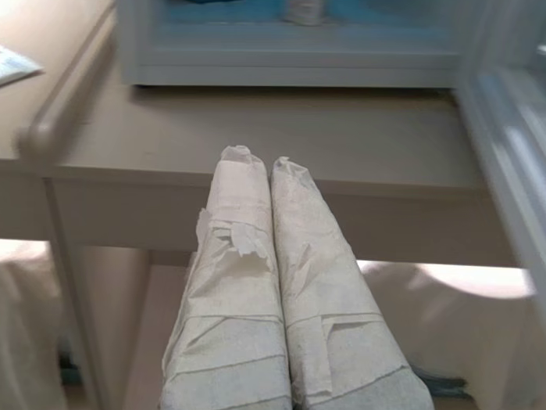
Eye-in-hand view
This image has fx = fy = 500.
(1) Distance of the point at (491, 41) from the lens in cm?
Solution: 47.3 cm
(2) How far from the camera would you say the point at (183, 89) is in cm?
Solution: 52.8 cm
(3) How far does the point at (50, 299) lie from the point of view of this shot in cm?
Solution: 70.0 cm
